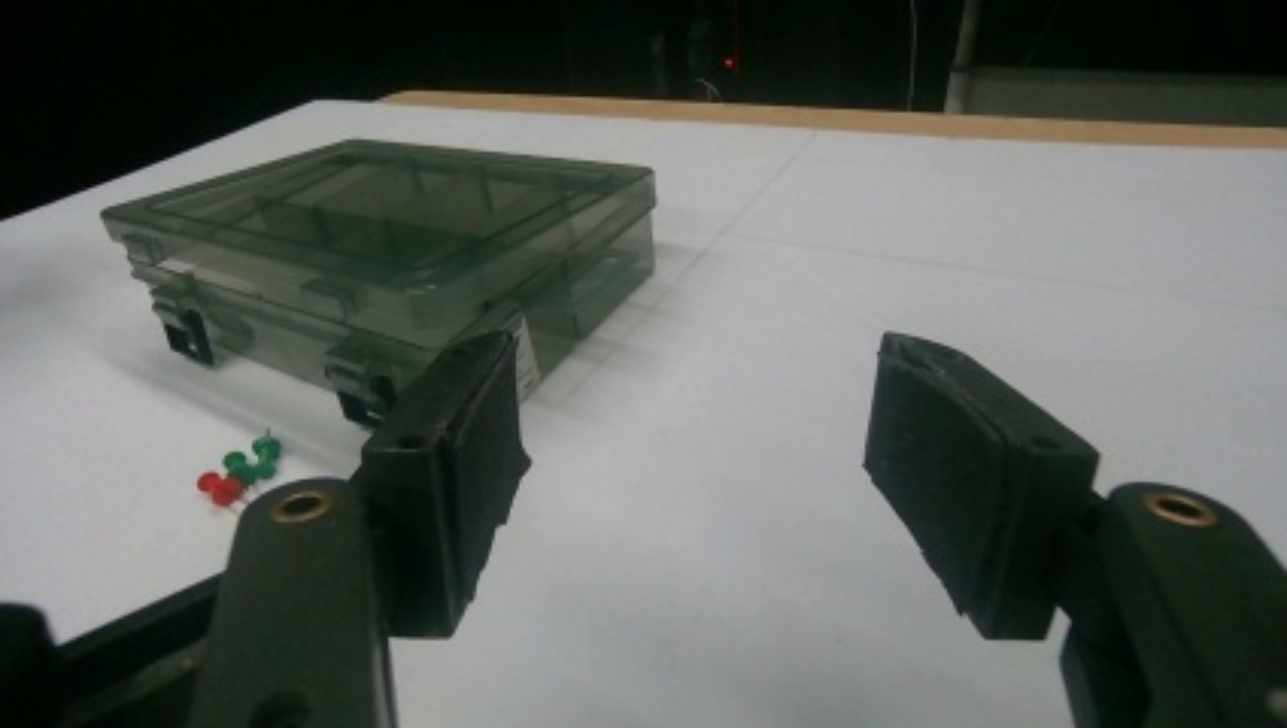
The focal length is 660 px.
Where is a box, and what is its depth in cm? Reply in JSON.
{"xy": [329, 262], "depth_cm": 20.6}
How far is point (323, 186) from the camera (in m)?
0.32
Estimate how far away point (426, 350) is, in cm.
19.9
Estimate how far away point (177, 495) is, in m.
0.22
